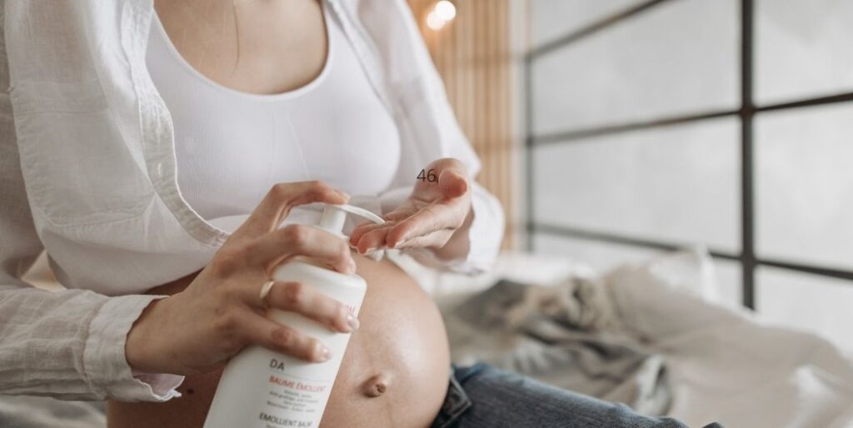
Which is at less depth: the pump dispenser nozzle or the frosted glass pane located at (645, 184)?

the pump dispenser nozzle

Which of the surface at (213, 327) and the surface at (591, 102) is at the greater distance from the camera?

the surface at (591, 102)

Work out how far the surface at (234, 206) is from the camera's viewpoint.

92.4 centimeters

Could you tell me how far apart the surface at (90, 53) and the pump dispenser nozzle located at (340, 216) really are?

25.8 centimeters

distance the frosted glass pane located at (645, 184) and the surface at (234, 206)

174.5 centimeters

